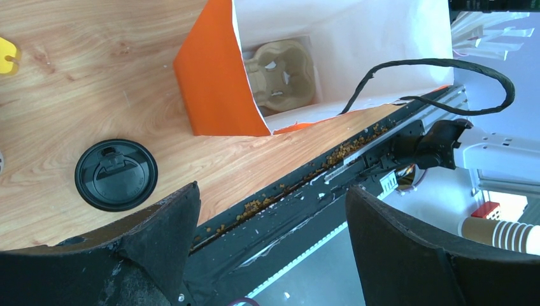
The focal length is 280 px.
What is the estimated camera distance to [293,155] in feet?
1.648

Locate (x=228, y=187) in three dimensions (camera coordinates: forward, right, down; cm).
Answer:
(44.8, -7.5, 5.2)

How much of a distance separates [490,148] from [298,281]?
15.81 inches

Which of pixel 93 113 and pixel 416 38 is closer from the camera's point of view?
pixel 416 38

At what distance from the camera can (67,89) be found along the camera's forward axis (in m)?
0.343

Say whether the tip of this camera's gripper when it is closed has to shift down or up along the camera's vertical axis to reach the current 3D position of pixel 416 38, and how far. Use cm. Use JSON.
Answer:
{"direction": "up", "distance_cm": 14.1}

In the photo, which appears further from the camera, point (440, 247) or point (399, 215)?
point (399, 215)

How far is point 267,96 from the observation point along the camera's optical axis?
1.430 ft

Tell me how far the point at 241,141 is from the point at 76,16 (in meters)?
0.272

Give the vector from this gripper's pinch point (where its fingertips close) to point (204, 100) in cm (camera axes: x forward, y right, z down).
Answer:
(14.6, -7.4, -7.7)

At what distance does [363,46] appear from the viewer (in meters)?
0.351

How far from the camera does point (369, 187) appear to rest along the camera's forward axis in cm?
58.5

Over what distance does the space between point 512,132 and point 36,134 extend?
968mm

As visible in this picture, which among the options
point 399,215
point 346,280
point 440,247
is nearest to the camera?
point 440,247

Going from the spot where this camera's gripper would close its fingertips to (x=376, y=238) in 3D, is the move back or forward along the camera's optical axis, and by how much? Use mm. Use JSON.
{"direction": "back", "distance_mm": 46}

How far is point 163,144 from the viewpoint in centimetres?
39.9

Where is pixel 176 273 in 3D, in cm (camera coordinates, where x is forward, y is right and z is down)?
(11.1, -4.0, 4.8)

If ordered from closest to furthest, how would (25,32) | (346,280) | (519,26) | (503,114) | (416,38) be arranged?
(416,38), (25,32), (519,26), (346,280), (503,114)

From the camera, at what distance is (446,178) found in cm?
73.2

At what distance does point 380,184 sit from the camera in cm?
60.6

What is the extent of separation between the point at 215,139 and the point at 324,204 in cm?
24.9

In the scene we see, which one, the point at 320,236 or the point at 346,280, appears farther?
the point at 346,280

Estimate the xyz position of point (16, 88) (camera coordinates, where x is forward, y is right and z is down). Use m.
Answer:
(0.320, -0.304, -0.079)

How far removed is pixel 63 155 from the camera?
1.129 ft

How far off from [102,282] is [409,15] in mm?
337

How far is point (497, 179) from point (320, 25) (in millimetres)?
731

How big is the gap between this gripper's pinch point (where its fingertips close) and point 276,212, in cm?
35.3
